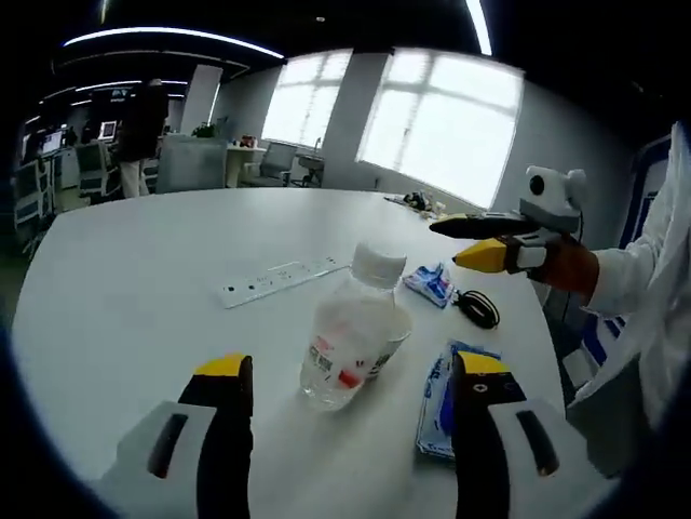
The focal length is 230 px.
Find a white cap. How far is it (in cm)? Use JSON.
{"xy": [378, 270], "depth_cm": 13.3}
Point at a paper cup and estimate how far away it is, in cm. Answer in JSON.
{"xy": [402, 329], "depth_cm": 22.9}
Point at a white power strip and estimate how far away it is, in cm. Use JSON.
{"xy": [241, 291], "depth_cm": 31.4}
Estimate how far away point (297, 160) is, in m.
2.930
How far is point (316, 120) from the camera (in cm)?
306.2
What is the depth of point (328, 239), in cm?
59.3
